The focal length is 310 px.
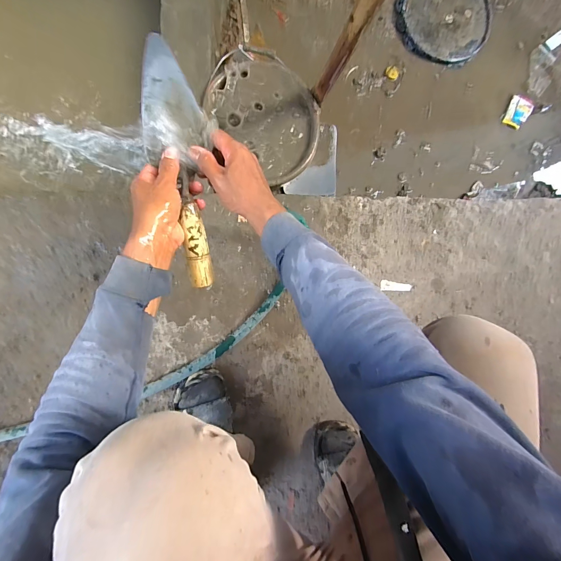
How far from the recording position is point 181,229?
0.420 meters

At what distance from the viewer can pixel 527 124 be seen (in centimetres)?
105.9

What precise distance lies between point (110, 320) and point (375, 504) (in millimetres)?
376

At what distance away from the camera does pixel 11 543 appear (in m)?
0.225

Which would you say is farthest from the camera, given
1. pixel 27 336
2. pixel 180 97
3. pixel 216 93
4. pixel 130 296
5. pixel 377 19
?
pixel 377 19

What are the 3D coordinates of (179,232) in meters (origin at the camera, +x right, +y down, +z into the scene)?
(-0.134, -0.064, 0.412)

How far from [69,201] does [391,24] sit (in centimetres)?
109.8

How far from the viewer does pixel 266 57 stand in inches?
28.34

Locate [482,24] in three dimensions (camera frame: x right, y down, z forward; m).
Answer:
(0.688, -0.873, 1.056)

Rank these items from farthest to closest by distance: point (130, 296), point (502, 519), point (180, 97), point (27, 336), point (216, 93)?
1. point (216, 93)
2. point (27, 336)
3. point (180, 97)
4. point (130, 296)
5. point (502, 519)

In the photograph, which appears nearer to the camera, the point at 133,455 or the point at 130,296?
the point at 133,455

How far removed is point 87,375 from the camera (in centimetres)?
32.6

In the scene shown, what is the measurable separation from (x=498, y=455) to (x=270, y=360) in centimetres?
48.3

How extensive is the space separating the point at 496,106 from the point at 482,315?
0.792 metres

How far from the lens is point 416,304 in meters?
0.704

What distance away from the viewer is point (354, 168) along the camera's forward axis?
3.150 ft

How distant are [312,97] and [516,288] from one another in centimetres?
66.0

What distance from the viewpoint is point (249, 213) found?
0.410m

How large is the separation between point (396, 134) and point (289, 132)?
0.451 metres

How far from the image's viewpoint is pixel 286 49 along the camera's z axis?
0.954 meters

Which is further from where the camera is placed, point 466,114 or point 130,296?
point 466,114

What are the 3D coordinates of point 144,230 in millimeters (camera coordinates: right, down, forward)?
(-164, -60, 374)

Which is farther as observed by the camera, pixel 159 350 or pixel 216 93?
pixel 216 93
